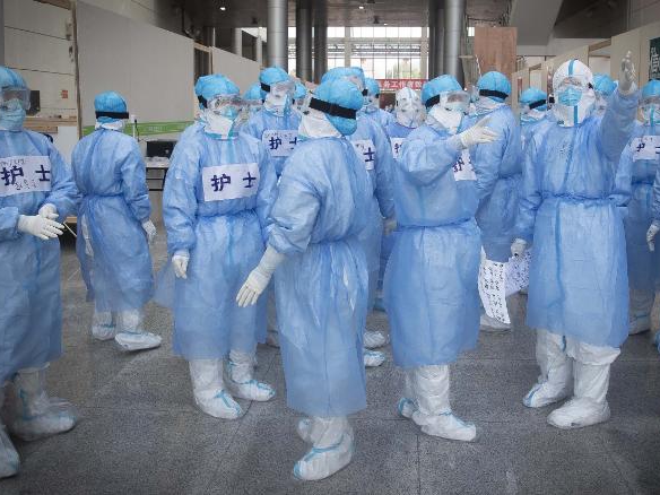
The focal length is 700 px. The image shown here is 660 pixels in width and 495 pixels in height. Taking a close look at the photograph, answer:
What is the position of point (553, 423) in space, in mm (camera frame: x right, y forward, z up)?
(1095, 3370, -863)

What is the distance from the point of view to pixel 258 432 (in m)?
3.43

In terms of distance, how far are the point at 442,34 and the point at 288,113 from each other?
16.2m

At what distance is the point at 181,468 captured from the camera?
121 inches

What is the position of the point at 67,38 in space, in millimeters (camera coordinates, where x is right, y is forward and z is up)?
(-3117, 8521, 2481)

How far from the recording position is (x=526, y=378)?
13.2 ft

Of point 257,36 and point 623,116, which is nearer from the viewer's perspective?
point 623,116

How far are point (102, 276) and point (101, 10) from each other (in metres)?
5.31

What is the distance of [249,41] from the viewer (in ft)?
91.0

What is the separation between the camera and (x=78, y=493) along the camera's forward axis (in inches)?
113

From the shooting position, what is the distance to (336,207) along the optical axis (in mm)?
2662

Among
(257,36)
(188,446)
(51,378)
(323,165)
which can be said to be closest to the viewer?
(323,165)

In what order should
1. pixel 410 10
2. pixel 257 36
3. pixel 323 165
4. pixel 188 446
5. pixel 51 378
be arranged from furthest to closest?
pixel 257 36
pixel 410 10
pixel 51 378
pixel 188 446
pixel 323 165

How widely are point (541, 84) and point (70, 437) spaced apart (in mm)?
8379

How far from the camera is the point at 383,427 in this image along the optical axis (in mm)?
3424

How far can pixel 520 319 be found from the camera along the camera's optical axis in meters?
5.29

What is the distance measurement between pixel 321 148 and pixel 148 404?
6.21 feet

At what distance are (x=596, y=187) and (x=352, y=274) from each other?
1.28 m

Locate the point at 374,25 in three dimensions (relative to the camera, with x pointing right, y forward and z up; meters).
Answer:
(1.58, 24.54, 7.82)

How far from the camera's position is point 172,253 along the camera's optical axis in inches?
133

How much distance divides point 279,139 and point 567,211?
2.33 meters

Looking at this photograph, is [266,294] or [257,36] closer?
[266,294]

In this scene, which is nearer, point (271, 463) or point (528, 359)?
point (271, 463)
